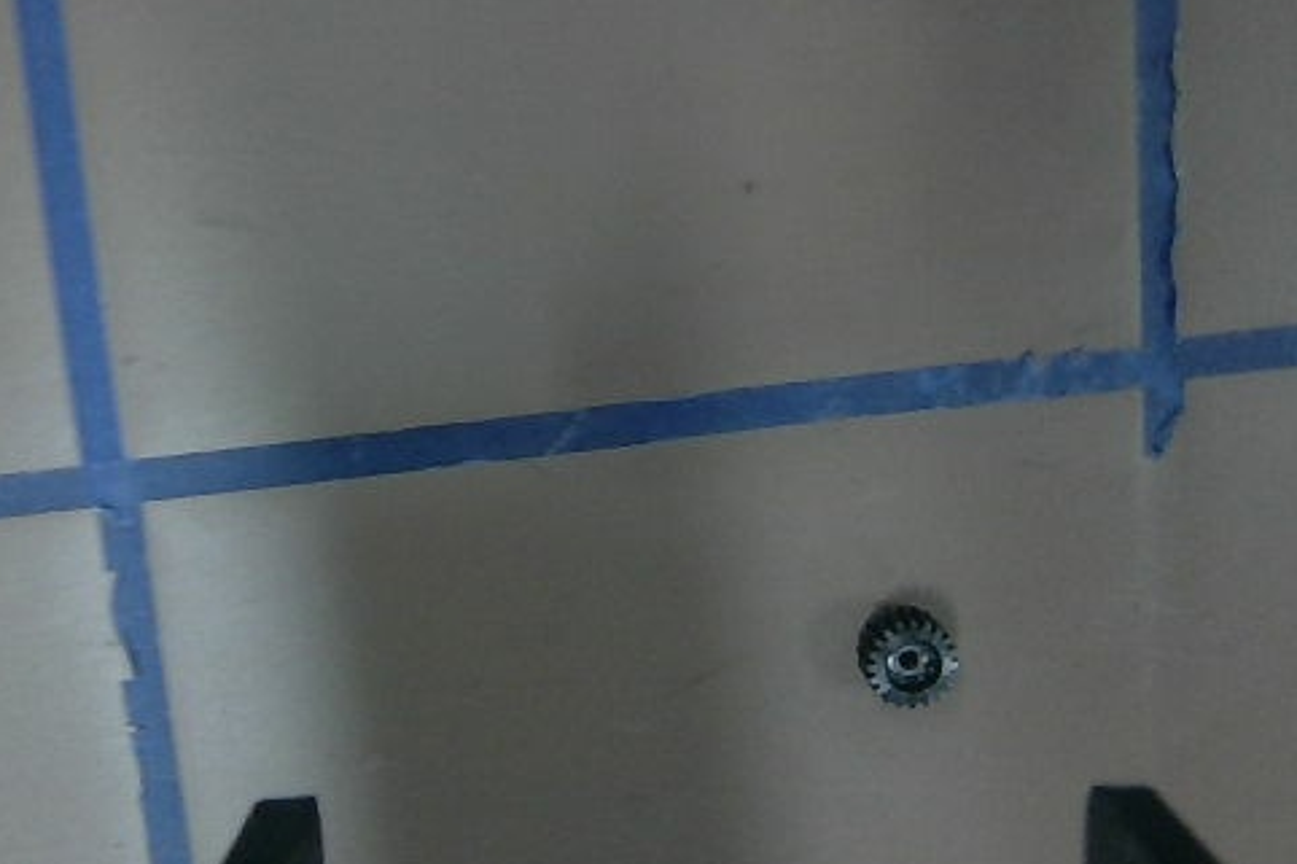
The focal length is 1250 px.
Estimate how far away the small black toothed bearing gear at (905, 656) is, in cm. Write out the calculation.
True span ≈ 2.6 cm
Opposite edges: (868, 619), (942, 693)
Span in the image = √((942 − 868)² + (693 − 619)²) = 105 px
Distance from the camera = focal length × true span / span in the image = 1250 × 2.6 / 105 = 31.0 cm
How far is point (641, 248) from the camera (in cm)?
28.2
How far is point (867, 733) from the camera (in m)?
0.30
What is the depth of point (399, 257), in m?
0.28
